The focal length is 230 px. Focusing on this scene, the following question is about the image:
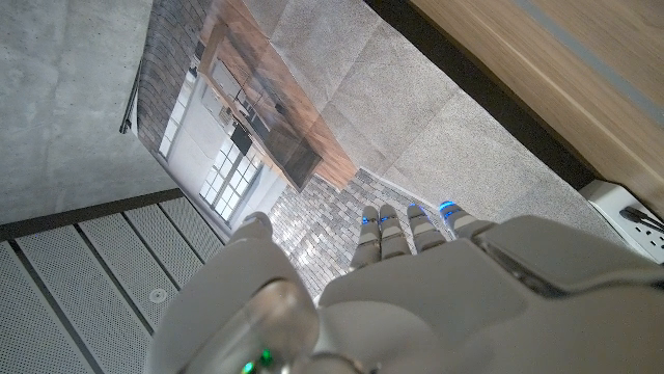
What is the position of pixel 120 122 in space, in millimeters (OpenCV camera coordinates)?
(-963, -318, 1042)

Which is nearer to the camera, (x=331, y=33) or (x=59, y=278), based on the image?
(x=331, y=33)

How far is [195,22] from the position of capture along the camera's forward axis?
2.283ft

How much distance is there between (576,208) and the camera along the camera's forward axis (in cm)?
44.3

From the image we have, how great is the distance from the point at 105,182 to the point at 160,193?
37.5 cm

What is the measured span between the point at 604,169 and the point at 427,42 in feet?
1.299

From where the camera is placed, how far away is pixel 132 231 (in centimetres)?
131.9

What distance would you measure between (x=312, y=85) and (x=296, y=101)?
0.060 metres

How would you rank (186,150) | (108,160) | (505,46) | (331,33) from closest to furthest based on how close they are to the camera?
1. (505,46)
2. (331,33)
3. (186,150)
4. (108,160)

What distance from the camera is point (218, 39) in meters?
0.676

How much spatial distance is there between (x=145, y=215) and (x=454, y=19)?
5.756 ft

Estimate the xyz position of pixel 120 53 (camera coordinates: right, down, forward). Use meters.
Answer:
(-0.780, -0.489, 0.844)

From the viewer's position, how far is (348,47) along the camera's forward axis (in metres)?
0.536

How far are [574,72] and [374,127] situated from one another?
0.332 metres

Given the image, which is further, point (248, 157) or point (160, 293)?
point (160, 293)

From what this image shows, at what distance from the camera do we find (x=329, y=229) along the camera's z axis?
0.650 meters

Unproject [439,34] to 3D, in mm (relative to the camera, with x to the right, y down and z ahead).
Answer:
(230, -325, 497)

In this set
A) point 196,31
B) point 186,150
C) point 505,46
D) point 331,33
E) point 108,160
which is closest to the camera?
point 505,46

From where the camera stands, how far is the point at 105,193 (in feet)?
4.121

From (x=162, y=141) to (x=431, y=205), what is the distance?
0.950 m

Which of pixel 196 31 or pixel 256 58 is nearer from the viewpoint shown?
pixel 256 58

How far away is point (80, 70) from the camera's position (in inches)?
31.34

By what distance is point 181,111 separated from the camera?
0.793 m
